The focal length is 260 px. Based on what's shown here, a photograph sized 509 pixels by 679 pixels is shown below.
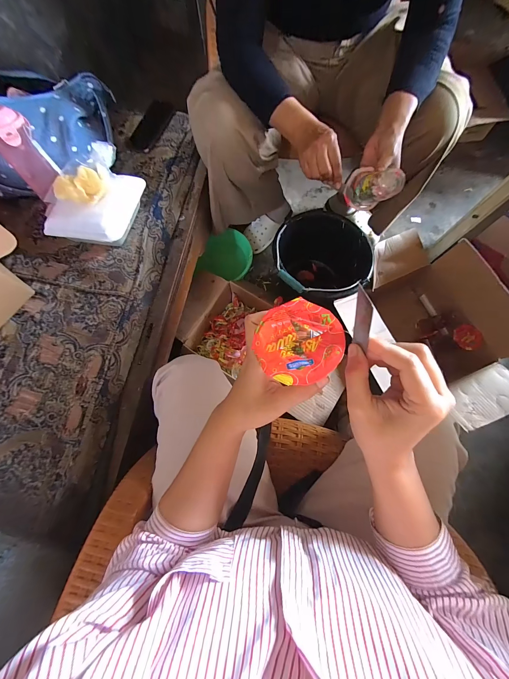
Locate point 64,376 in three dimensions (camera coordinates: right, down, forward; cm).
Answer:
(-37.1, 7.2, 51.4)

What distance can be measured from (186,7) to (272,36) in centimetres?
110.5

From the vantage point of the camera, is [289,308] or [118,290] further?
[118,290]

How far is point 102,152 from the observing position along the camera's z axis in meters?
0.54

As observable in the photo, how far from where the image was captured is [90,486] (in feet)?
1.61

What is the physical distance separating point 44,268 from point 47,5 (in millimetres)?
899

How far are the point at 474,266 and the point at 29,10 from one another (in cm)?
145.6

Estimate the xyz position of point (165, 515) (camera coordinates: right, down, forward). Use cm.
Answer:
(-9.5, 18.8, 28.2)

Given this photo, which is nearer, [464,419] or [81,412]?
[81,412]

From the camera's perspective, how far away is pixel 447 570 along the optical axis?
0.24 metres

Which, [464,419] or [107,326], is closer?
[107,326]

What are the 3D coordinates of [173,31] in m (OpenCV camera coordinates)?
(-0.378, -1.432, 1.227)

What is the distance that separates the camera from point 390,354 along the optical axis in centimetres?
19.1

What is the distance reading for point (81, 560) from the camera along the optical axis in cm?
34.2

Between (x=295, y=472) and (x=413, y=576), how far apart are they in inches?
10.05

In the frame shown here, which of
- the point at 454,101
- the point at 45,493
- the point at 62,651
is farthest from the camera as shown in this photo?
the point at 454,101

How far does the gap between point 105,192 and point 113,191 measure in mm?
17

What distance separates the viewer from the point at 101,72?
1036 mm

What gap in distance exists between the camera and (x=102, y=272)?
580 mm

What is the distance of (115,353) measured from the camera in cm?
54.1

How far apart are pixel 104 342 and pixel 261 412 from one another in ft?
1.42

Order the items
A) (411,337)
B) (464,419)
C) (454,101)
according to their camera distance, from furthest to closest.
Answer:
(411,337) → (464,419) → (454,101)

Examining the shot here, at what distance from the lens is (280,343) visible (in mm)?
217
